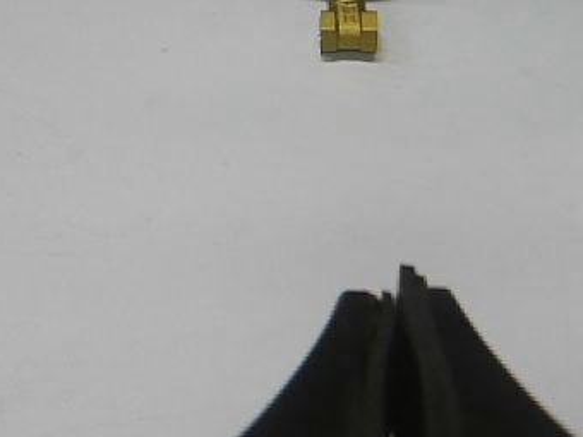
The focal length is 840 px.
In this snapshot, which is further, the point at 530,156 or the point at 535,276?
the point at 530,156

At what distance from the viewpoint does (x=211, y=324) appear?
380 millimetres

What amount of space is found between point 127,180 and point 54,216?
3.8 cm

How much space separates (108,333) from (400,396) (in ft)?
0.92

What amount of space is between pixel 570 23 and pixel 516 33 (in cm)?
3.8

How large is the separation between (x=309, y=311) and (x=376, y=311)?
267 millimetres

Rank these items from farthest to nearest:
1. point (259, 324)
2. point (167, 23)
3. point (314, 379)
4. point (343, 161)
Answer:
point (167, 23)
point (343, 161)
point (259, 324)
point (314, 379)

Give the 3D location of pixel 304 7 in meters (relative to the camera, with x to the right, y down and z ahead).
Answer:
(0.008, -0.132, 0.521)

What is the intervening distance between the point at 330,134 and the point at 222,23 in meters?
0.11

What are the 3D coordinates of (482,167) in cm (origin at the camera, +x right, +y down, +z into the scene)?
(10.1, -2.7, 43.7)

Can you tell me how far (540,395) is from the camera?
0.35 metres

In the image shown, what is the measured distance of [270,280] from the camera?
395 mm

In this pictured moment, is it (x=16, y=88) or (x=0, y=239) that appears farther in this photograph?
(x=16, y=88)

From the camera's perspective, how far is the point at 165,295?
1.279ft

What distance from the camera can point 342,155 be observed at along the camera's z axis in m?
0.44

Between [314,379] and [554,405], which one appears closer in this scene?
[314,379]

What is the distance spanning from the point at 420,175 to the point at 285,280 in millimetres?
94

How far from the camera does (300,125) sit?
17.98 inches

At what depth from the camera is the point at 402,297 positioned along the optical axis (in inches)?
4.93

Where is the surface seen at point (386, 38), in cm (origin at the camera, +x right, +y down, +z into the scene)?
(5.7, -10.9, 50.3)

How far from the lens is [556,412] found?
0.35 metres

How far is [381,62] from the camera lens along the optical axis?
1.607 feet

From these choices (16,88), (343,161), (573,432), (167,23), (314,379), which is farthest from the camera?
(167,23)
